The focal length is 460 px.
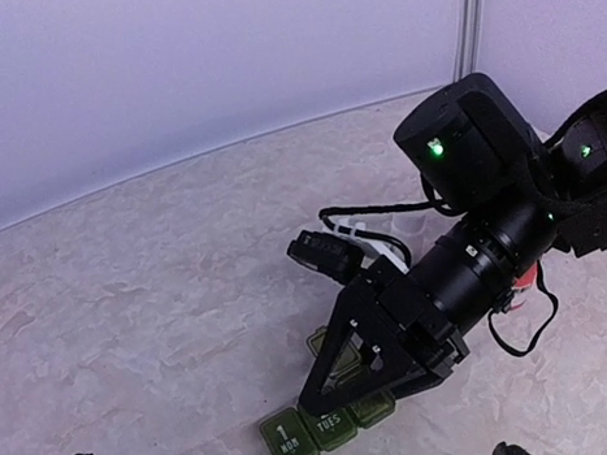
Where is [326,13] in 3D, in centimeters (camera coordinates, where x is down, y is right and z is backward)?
(-32.6, 3.7, -65.1)

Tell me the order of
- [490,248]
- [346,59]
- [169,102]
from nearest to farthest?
[490,248] < [169,102] < [346,59]

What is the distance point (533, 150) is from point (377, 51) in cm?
54.7

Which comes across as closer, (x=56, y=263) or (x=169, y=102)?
(x=56, y=263)

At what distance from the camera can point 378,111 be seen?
722 mm

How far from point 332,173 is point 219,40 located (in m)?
0.243

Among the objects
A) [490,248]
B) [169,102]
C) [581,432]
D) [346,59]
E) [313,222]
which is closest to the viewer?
[490,248]

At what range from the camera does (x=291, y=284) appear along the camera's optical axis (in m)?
0.426

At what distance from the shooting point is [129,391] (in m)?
0.337

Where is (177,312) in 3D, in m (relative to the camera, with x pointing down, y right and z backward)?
(0.077, -0.115, -0.404)

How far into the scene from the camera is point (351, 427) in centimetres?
28.1

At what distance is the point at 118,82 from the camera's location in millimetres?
552

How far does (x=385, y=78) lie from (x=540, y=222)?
0.574 m

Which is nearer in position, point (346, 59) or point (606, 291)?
point (606, 291)

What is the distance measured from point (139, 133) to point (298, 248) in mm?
377

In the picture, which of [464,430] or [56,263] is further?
[56,263]

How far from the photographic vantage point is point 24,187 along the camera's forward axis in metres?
0.550

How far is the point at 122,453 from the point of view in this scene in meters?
0.293

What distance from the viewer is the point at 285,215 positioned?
0.513m

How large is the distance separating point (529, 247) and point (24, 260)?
0.517 m

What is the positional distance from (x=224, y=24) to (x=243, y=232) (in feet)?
0.988

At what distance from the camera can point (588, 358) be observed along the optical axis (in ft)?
1.099

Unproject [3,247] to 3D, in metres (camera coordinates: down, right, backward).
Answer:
(0.021, -0.378, -0.494)
